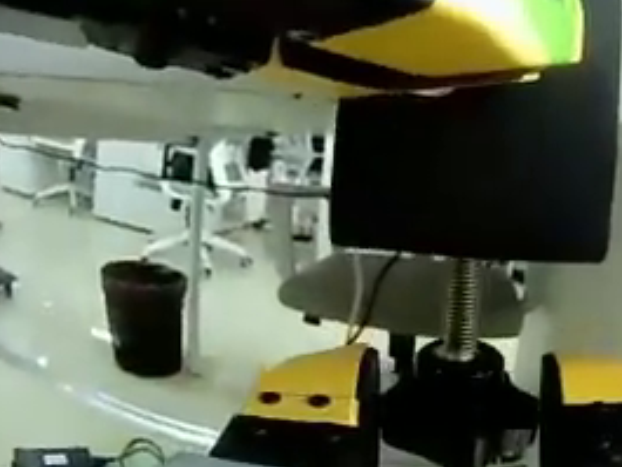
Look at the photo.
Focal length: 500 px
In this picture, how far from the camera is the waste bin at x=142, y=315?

Maybe 1380mm.

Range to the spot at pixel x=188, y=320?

Depth: 1435mm.

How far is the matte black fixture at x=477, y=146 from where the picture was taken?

Maybe 74mm.

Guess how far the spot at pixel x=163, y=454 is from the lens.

1048mm or so.

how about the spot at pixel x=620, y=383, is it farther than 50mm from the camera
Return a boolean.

true

